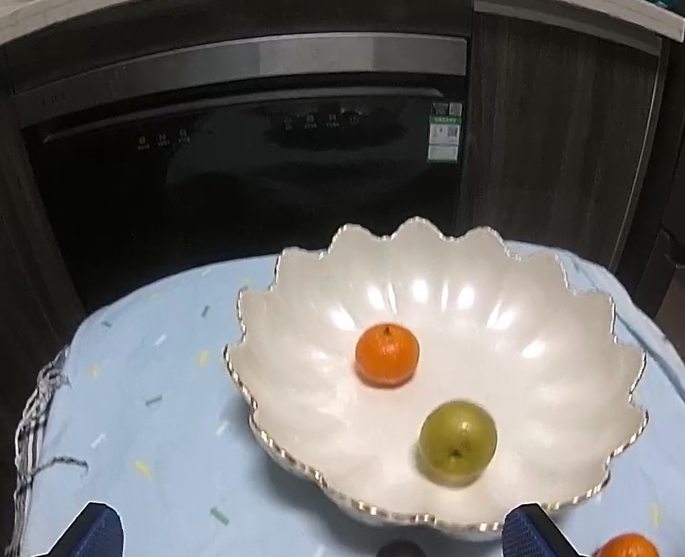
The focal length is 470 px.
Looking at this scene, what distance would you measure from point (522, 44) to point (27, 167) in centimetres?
67.4

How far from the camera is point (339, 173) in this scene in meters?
0.609

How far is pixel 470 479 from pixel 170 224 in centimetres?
52.4

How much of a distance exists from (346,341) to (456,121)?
37.0 centimetres

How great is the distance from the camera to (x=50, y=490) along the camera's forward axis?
0.244m

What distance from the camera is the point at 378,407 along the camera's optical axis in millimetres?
314

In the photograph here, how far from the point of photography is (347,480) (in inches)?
10.00

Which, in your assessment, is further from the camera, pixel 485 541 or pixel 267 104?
pixel 267 104

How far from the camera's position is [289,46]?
1.654 ft

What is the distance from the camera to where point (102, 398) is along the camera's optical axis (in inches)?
12.57

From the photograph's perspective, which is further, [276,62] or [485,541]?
[276,62]

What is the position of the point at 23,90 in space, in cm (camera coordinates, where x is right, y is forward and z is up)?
(-39.9, 46.5, 27.2)

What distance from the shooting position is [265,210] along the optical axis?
0.628 m

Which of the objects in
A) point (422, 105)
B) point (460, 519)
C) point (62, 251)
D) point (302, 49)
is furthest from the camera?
point (62, 251)

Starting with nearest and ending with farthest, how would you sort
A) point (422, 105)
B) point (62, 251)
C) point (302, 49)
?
point (302, 49)
point (422, 105)
point (62, 251)

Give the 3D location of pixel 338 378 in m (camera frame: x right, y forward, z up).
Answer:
(-0.003, 0.335, -0.073)

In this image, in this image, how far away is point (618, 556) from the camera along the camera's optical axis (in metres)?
0.187

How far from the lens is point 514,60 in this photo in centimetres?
53.5

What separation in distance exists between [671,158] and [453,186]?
0.370 metres

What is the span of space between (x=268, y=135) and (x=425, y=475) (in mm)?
453

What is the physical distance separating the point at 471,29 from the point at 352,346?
0.432 metres

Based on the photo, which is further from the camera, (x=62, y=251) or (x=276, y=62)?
(x=62, y=251)

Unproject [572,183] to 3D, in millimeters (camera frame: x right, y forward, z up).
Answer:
(352, 644, 160)
